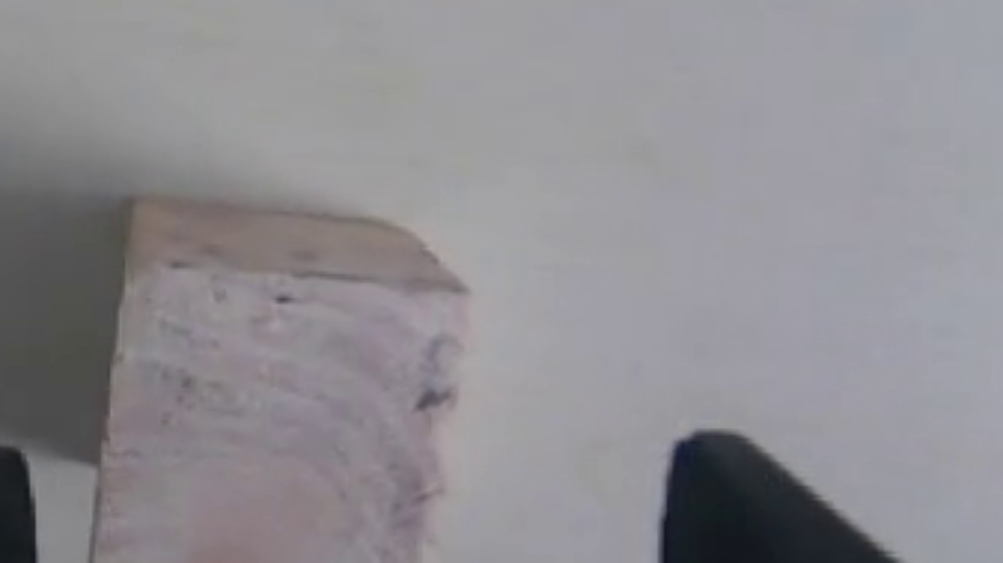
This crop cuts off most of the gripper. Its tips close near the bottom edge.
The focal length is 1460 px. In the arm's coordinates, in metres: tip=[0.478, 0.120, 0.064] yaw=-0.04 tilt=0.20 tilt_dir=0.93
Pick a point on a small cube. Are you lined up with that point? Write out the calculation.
Small cube: at (287, 361)
Spot straight below the gripper: (295, 377)
Gap right in the picture: about -0.001 m
Gap up in the picture: about 0.002 m
Picture right, in the arm's axes = (cos(yaw), sin(yaw)) = (cos(-0.04), sin(-0.04)) = (0.999, -0.040)
Picture up, in the arm's axes = (-sin(yaw), cos(yaw)) = (0.040, 0.999)
Move = gap right * picture right + gap up * picture up = -0.001 * (0.999, -0.040) + 0.002 * (0.040, 0.999) = (-0.001, 0.002) m
Goal = tip + move = (0.478, 0.120) + (-0.001, 0.002) = (0.477, 0.122) m
Distance to move = sqrt((-0.001)^2 + 0.002^2) = 0.002 m
Lined up (within 0.02 m)? 0.002 < 0.02, so yes
